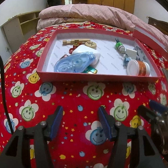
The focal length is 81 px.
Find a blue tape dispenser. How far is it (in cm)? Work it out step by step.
Position in the image: (72, 62)
Edge pixels: (53, 67), (94, 60)
Span in pixels = sqrt((94 - 53)**2 + (67 - 60)**2) = 42 px
Physical span ~ 7.4 cm
Distance = focal length * physical span / span in pixels = 81 * 7.4 / 42 = 14.3 cm
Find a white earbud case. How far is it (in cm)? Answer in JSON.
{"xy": [83, 49], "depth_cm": 15.7}
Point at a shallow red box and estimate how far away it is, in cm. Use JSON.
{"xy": [96, 76], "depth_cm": 12.0}
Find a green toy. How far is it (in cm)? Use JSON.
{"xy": [119, 45], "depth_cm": 18.1}
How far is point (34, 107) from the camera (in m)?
0.122
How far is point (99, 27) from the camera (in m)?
0.363
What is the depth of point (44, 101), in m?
0.128
